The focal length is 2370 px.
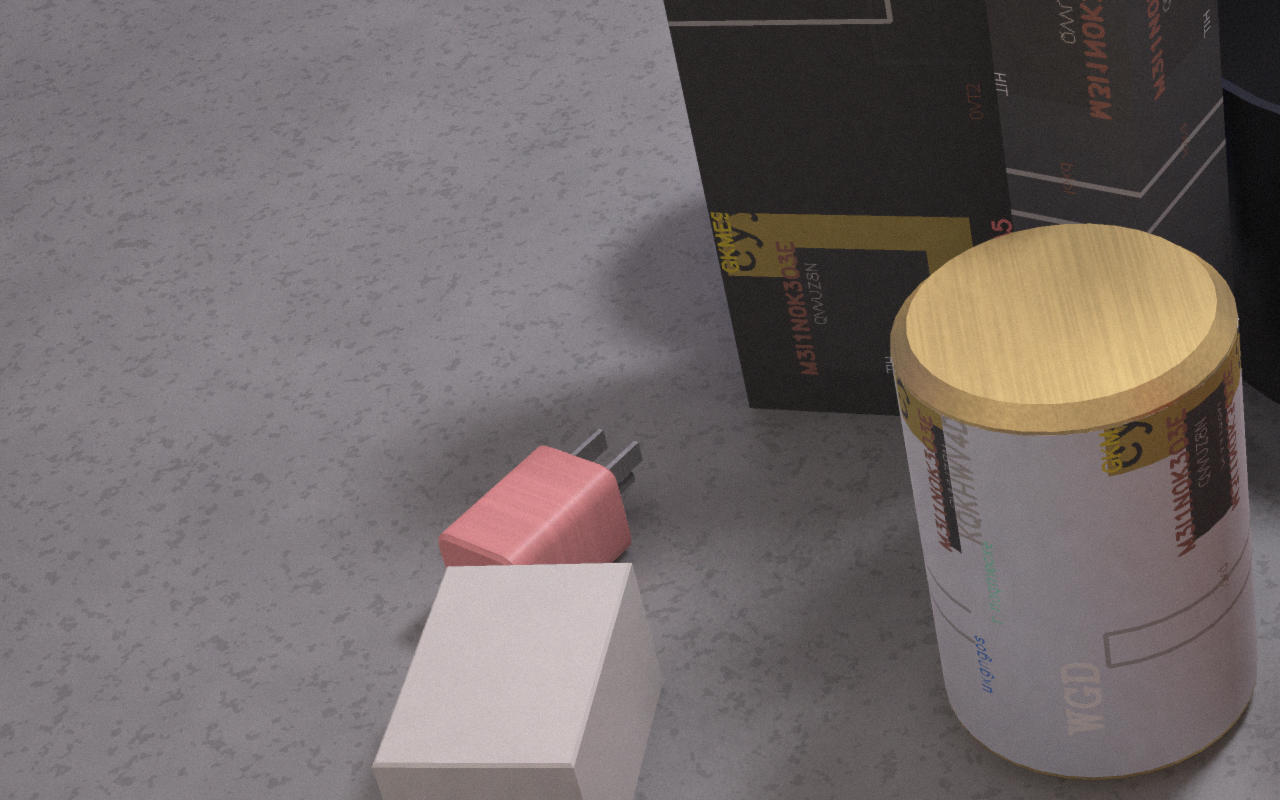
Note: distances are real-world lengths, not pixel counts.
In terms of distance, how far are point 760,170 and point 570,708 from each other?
167mm

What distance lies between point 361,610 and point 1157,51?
260 mm

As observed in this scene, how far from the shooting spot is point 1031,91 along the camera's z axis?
1.820 feet

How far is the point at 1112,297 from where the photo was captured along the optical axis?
508mm

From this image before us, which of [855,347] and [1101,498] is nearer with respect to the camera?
[1101,498]

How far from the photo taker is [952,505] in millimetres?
511

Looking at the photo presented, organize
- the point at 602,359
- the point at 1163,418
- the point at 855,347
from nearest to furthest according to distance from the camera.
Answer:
the point at 1163,418 → the point at 855,347 → the point at 602,359

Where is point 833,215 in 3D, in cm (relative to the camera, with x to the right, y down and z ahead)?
(5.2, -4.9, 63.3)

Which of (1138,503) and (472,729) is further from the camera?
(472,729)

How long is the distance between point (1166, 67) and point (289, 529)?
284 mm

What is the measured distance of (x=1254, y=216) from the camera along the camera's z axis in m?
0.609

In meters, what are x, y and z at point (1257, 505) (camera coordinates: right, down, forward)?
(0.159, 0.027, 0.611)

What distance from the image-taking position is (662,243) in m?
0.767

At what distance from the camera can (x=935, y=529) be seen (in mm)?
524

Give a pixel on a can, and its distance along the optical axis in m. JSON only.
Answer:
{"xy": [1082, 496], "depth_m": 0.492}

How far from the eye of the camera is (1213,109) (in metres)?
0.577

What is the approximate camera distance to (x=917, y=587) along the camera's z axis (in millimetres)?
612

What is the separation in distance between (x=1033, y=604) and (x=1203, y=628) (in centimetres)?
4.0
